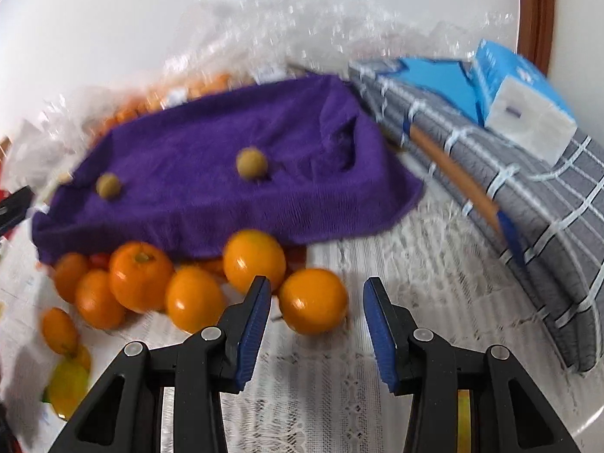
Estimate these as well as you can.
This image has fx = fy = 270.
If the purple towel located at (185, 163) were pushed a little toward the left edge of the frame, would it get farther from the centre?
yes
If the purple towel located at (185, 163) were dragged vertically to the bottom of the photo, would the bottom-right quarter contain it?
no
